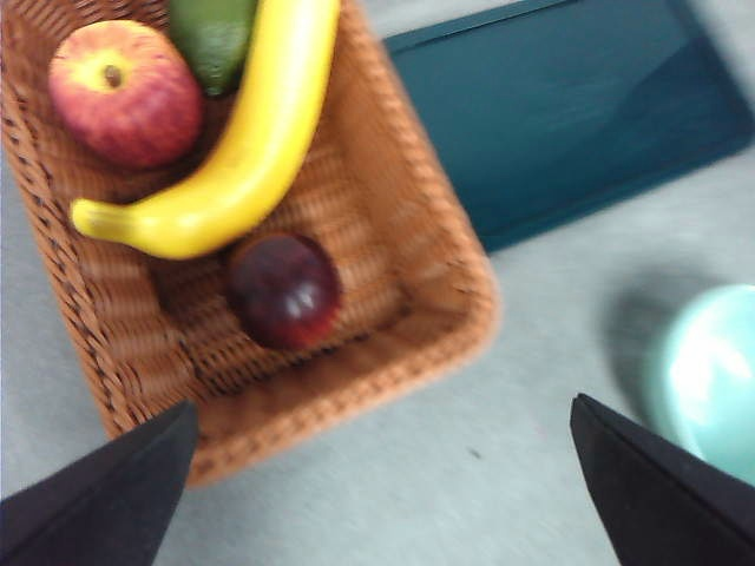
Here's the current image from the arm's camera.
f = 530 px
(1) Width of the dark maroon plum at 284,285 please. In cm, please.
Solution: 5.5 cm
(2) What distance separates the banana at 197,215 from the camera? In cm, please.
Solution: 26.5 cm
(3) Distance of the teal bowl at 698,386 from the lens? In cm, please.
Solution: 34.5 cm
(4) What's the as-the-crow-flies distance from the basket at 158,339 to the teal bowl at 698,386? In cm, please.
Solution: 32.8 cm
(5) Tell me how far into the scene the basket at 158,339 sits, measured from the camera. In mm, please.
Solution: 283 mm
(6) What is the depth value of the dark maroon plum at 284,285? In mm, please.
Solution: 250 mm
